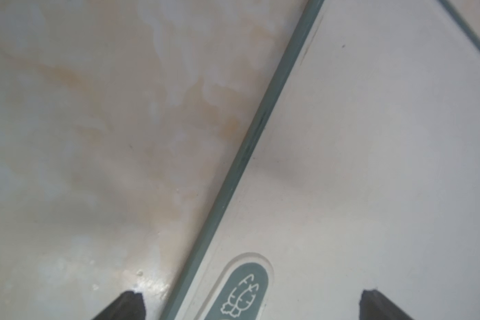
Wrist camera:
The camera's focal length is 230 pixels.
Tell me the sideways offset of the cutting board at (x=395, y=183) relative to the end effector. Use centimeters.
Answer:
Right 11.4 cm
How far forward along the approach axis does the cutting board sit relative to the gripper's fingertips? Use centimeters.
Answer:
7.9 cm
